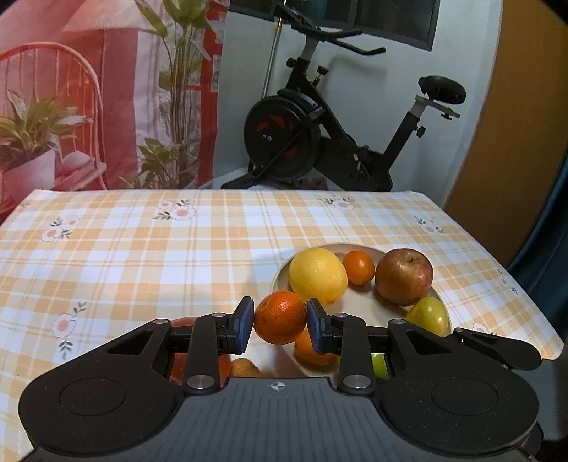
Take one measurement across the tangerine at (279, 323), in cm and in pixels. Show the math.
Physical size ≈ 3.3 cm
Edge pixels: (278, 344), (281, 290)
Apparent size = sqrt((281 - 278)^2 + (344 - 290)^2) = 54 px
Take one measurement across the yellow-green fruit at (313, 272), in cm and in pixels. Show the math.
Physical size ≈ 5.8 cm
Edge pixels: (296, 254), (338, 298)
Apparent size = sqrt((338 - 296)^2 + (298 - 254)^2) = 61 px
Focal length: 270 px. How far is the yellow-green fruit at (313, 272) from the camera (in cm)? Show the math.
Depth = focal length * physical size / apparent size = 270 * 5.8 / 61 = 25.7 cm
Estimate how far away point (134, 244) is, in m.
0.30
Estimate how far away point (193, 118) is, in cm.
80.0
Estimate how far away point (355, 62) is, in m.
1.14
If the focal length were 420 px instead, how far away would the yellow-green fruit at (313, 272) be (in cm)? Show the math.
Depth = focal length * physical size / apparent size = 420 * 5.8 / 61 = 39.9 cm
